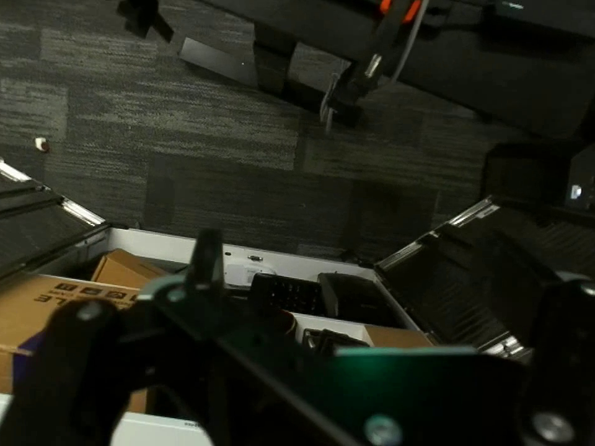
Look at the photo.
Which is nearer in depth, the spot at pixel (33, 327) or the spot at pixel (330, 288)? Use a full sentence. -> Of the spot at pixel (330, 288) and the spot at pixel (33, 327), the one nearer the lens is the spot at pixel (33, 327).
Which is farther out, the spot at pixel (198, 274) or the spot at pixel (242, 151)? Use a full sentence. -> Comparing the spot at pixel (242, 151) and the spot at pixel (198, 274), the more distant object is the spot at pixel (242, 151).
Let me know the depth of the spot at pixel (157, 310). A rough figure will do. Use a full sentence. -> The range from the camera to the spot at pixel (157, 310) is 0.11 meters.
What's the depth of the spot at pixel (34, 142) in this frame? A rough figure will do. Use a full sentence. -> In camera coordinates, the spot at pixel (34, 142) has a depth of 2.08 meters.
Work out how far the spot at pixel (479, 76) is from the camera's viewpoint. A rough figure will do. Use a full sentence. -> The z-distance from the camera to the spot at pixel (479, 76) is 0.46 meters.
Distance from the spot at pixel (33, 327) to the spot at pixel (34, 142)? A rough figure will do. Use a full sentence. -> The vector from the spot at pixel (34, 142) to the spot at pixel (33, 327) has a length of 1.51 meters.
